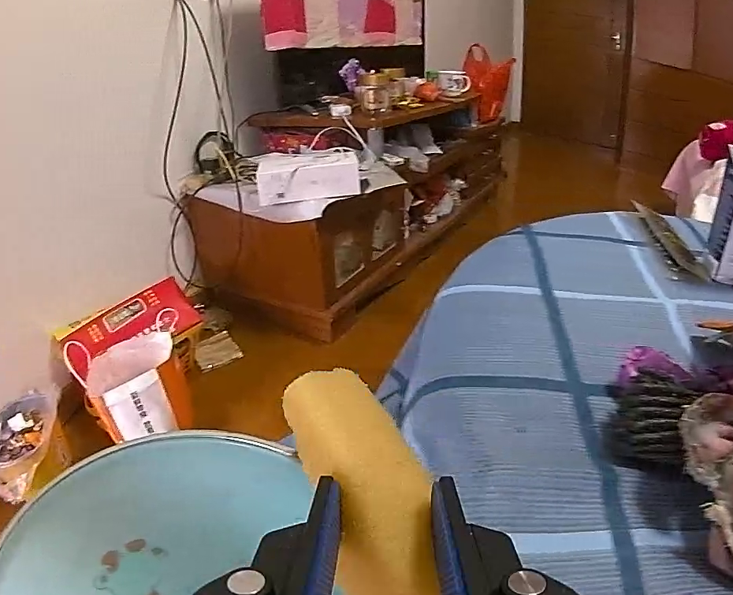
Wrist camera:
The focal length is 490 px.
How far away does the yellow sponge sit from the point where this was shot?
Around 113 millimeters.

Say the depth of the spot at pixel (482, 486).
Around 197 millimeters.

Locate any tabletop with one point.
(542, 343)

